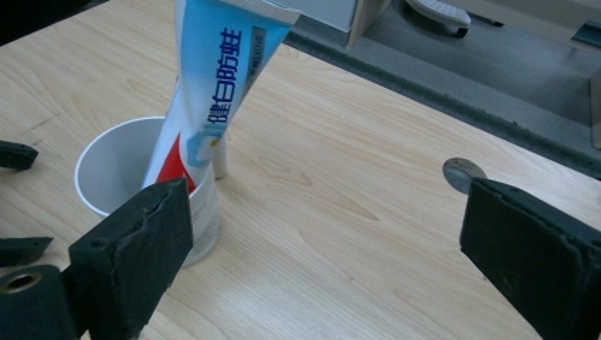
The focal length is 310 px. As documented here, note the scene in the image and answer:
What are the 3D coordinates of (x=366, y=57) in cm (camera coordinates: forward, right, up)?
(147.6, 31.9, 53.9)

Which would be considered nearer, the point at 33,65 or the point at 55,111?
the point at 55,111

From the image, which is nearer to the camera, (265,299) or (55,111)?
(265,299)

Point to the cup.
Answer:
(124, 176)

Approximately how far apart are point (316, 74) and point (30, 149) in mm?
311

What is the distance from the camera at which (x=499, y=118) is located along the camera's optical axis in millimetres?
1318

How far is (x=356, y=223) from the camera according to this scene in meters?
0.282

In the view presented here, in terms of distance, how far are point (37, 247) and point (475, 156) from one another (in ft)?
1.355

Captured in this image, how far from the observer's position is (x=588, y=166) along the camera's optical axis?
4.072 feet

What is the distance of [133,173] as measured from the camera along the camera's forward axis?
0.223 m

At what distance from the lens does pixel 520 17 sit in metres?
1.115

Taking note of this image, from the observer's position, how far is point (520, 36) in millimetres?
1767

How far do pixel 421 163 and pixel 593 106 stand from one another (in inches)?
66.30

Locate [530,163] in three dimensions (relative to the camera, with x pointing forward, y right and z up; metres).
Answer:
(0.349, 0.264, 0.007)

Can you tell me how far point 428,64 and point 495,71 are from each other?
34.4cm

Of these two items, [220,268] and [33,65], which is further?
[33,65]

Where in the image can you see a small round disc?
(465,172)

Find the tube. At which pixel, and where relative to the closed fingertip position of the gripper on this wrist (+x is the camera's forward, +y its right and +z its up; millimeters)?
[216, 91], offset (24, -46, 41)

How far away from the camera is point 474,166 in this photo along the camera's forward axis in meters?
0.340

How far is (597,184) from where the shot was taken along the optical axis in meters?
0.340
